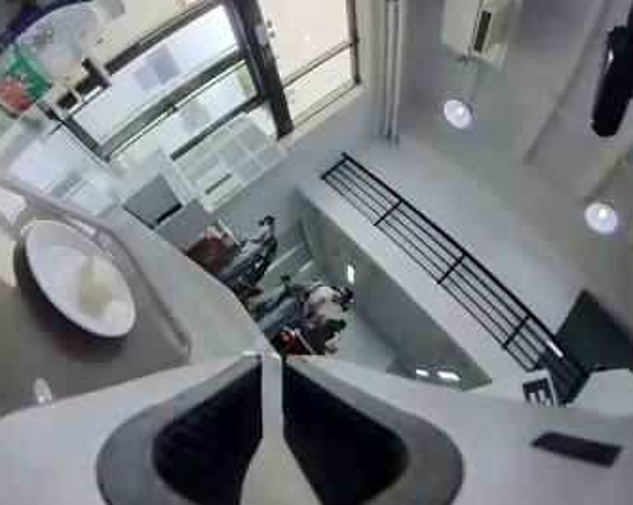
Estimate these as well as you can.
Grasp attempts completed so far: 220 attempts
**Question:** whether the plate near (59, 280) is farther from the viewer than the surface at (517, 107)
(Y/N)
**Answer:** N

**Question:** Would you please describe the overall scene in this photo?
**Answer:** The photo shows a tilted view of a bright indoor space with white walls, large windows and a black metal railing. A white dish sits on a grey surface at the left, and a few people are visible in the background. The dark jaws of a gripper are at the bottom edge.

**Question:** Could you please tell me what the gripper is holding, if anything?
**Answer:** The gripper does not appear to be holding anything.

**Question:** Is the surface at (339, 145) farther from the camera than the surface at (54, 323), or is it the other way around?
**Answer:** The surface at (339, 145)

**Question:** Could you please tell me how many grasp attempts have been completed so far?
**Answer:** So far, 220 grasp attempts have been completed.

**Question:** Pick the nearer of the surface at (449, 185) and the surface at (48, 376).
**Answer:** The surface at (48, 376)

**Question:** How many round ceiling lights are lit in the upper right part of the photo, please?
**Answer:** There are two round ceiling lights lit there.

**Question:** Range to the surface at (221, 6)? I need it in m. A rough figure will do.
**Answer:** 2.5 m

